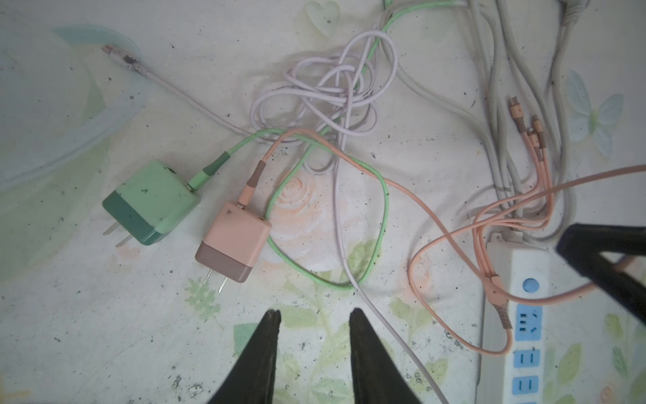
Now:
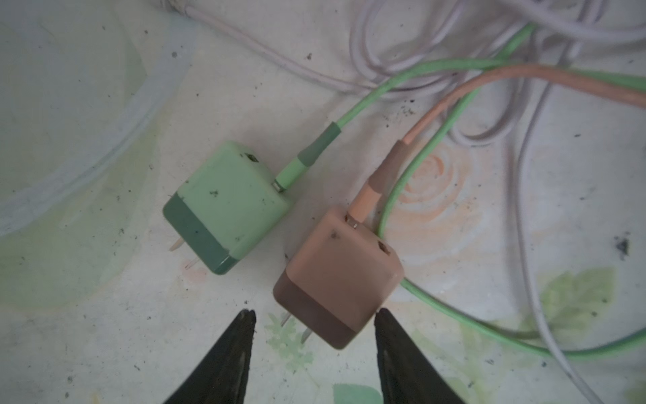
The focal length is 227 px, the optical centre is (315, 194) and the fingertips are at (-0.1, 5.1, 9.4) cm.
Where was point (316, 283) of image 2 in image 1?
[223, 244]
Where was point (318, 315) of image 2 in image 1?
[225, 262]
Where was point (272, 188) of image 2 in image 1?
[185, 188]
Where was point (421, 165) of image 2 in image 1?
[290, 182]
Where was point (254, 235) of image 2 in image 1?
[173, 216]
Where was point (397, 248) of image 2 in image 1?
[276, 229]
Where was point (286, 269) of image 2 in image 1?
[203, 240]
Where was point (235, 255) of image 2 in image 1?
[159, 230]
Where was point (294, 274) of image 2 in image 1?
[210, 239]
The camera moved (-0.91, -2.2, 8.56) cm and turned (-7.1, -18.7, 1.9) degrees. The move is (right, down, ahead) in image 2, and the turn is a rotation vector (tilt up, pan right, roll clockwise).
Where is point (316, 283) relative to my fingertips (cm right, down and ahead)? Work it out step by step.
Same point in image 1: (223, 244)
Lens distortion: small
Without the rotation = (223, 244) rotated by (7.1, 18.7, -1.9) degrees = (304, 214)
Parallax in y = 214 - 283 = -69 px
Pixels from centre = 214 - 194 = 20 px
Depth = (focal length × move down - pixels from centre × move ahead) / parallax = (227 × (-2.2) - 20 × 8.56) / (-69) = (-499.4 - 171.2) / (-69) = -670.6 / (-69) = 9.7 cm
Right of the camera ≈ 0.0 cm
Down from the camera ≈ 3.6 cm
From the fingertips = (right, down, depth) - fingertips = (0.0, 3.6, 9.7) - (-0.1, 5.1, 9.4) = (0.1, -1.5, 0.3) cm
Between the fingers? maybe
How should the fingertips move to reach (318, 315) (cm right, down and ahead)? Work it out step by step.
Same point in image 1: (225, 262)
Lens distortion: small
Without the rotation = (225, 262) rotated by (7.1, 18.7, -1.9) degrees = (306, 230)
Parallax in y = 230 - 315 = -85 px
Pixels from centre = 230 - 194 = 36 px
Depth = (focal length × move down - pixels from centre × move ahead) / parallax = (227 × (-2.2) - 36 × 8.56) / (-85) = (-499.4 - 308.16) / (-85) = -807.56 / (-85) = 9.5 cm
Right of the camera ≈ 0.1 cm
Down from the camera ≈ 4.7 cm
From the fingertips = (right, down, depth) - fingertips = (0.1, 4.7, 9.5) - (-0.1, 5.1, 9.4) = (0.2, -0.4, 0.1) cm
Between the fingers? yes
